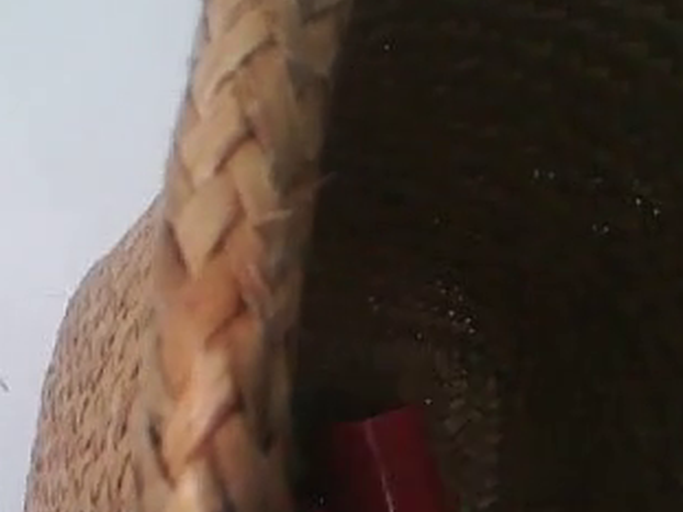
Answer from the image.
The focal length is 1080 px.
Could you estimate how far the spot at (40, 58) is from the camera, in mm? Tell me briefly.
From the viewpoint of this photo, the spot at (40, 58) is 548 mm away.
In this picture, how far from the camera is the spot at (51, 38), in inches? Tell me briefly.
The camera is separated from the spot at (51, 38) by 22.1 in.
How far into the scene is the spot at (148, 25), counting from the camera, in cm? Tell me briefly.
The depth of the spot at (148, 25) is 59.0 cm.
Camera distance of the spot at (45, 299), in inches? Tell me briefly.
Seen from the camera, the spot at (45, 299) lies at a depth of 18.0 in.
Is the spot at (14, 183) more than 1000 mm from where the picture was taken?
No
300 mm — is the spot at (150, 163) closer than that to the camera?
No
